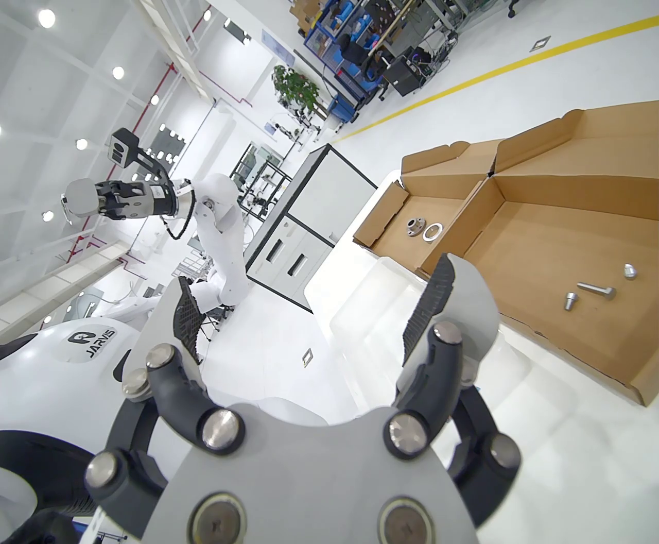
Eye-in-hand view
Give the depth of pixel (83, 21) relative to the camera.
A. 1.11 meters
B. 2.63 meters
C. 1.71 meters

B. 2.63 meters

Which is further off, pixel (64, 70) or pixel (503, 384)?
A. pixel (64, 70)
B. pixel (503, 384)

A. pixel (64, 70)

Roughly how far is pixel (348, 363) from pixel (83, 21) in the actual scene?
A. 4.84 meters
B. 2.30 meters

A. 4.84 meters

